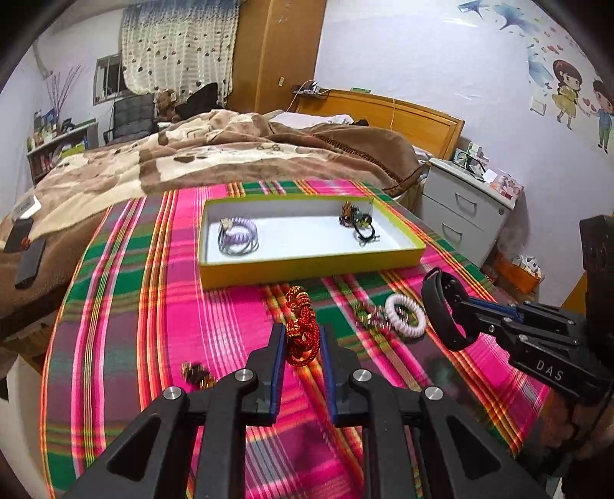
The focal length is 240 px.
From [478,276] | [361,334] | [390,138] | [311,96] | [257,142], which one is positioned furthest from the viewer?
[311,96]

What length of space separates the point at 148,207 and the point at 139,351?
0.947 ft

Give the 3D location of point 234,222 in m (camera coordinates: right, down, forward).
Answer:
(-0.096, -0.063, 0.311)

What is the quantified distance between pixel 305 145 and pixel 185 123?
784 mm

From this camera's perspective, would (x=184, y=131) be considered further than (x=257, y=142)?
Yes

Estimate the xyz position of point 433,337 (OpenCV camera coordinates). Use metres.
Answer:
(0.135, 0.073, 0.213)

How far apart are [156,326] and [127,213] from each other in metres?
0.26

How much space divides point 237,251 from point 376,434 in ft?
0.83

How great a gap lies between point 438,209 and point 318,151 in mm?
583

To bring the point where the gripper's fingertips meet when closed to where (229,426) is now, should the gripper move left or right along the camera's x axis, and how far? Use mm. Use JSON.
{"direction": "left", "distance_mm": 21}

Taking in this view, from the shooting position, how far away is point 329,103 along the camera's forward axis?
1.56 m

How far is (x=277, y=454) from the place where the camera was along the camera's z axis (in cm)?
12.0

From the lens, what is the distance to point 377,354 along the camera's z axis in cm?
19.4

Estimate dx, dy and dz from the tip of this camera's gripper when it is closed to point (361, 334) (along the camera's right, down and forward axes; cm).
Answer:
(5.3, 2.7, 8.0)

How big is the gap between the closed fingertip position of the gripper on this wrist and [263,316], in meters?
0.09

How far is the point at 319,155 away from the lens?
3.115 ft

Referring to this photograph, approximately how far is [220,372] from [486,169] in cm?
129.3

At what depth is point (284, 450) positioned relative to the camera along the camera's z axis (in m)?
0.12

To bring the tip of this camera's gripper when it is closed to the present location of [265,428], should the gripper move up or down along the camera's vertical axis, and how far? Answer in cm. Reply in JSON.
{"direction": "down", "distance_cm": 7.5}

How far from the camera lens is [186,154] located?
0.74 meters

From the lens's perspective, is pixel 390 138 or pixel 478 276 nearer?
pixel 478 276

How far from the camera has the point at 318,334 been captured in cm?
12.3

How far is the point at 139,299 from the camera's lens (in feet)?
0.65

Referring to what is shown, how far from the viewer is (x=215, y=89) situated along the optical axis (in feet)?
6.00

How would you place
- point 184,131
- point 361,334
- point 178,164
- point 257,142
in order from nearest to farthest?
point 361,334 < point 178,164 < point 257,142 < point 184,131

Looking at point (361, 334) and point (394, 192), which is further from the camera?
point (394, 192)

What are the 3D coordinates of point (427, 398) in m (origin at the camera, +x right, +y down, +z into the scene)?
(0.041, 0.043, 0.062)
